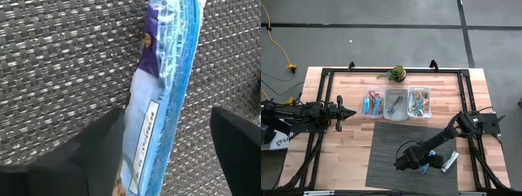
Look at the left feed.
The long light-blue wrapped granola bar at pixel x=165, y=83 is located 0.019 m from the end effector's fingertips.
